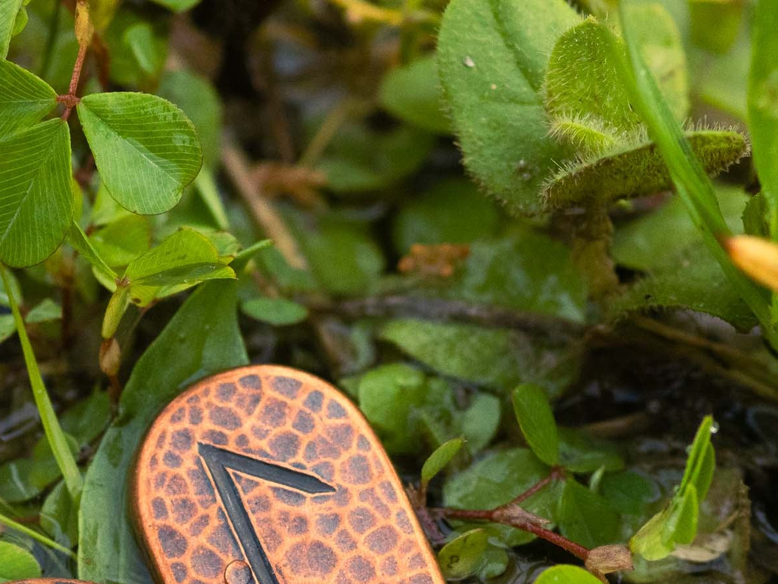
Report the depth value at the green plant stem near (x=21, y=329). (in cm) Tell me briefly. Its depth is about 11.4 centimeters.
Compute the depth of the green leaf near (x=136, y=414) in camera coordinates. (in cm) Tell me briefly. I'd estimate 12.0 centimeters.
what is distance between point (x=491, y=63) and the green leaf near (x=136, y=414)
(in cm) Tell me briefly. I'd say 3.5 centimeters.
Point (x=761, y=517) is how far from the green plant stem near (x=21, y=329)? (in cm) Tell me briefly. About 5.4 centimeters, straight-line.
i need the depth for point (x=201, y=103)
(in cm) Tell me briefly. Roughly 13.8 centimeters from the viewpoint.
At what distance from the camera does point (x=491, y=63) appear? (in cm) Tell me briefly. It's roughly 12.2 centimeters from the lens.
